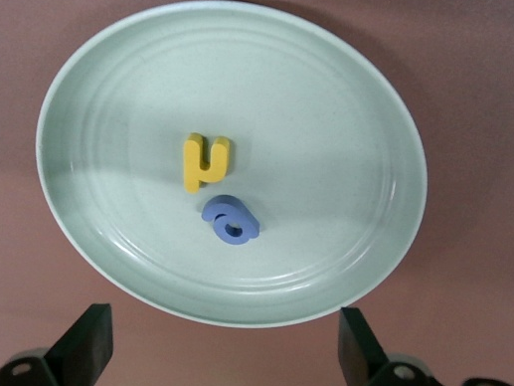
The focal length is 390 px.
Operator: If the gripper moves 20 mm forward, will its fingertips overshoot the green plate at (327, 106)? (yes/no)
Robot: No.
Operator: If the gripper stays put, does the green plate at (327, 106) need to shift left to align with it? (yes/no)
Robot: Yes.
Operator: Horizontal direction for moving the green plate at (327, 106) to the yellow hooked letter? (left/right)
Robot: left
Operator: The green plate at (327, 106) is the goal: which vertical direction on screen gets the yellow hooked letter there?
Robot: up
